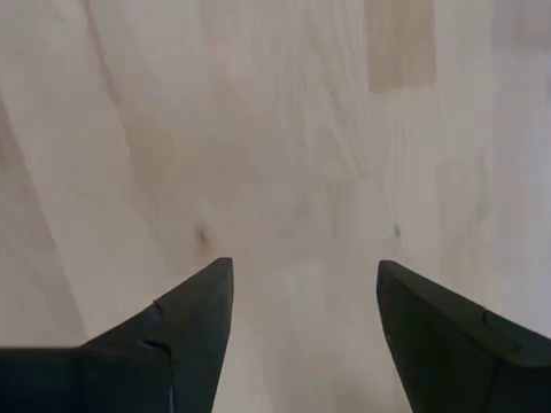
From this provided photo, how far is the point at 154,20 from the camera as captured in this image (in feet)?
0.58

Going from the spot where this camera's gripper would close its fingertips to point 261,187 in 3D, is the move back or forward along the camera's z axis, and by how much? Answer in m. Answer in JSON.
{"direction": "forward", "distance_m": 0.107}

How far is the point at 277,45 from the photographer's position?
0.655 feet

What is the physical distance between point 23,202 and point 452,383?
0.630ft

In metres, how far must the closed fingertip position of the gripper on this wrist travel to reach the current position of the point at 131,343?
0.06

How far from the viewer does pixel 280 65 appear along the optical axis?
0.20 meters

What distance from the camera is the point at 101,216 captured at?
190 mm

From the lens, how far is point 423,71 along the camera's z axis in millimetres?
234

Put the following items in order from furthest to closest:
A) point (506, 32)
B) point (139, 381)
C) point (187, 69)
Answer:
1. point (506, 32)
2. point (187, 69)
3. point (139, 381)

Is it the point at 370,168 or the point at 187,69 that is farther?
the point at 370,168

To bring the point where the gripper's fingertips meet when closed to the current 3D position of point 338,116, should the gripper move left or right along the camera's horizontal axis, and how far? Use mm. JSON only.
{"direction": "right", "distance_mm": 27}

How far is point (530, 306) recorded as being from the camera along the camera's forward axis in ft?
1.08

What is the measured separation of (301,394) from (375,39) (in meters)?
0.24

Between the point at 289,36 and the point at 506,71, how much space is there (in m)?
0.16

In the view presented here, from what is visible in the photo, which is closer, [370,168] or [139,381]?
[139,381]

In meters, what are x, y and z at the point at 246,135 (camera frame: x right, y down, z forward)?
(-0.016, -0.039, 0.206)

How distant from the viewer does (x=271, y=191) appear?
0.717 ft

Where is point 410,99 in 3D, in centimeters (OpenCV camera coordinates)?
(8.6, -6.9, 23.6)

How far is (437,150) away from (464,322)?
210 mm

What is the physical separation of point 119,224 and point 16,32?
0.10m

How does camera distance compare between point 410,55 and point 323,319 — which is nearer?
point 410,55

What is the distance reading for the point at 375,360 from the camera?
28.1 cm

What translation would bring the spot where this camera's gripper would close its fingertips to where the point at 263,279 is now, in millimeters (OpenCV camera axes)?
(-18, 27, 122)

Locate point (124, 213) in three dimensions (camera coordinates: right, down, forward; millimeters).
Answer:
(-80, 4, 194)

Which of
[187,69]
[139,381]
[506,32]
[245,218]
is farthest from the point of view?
[506,32]

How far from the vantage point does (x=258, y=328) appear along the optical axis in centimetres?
23.9

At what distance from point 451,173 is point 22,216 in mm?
264
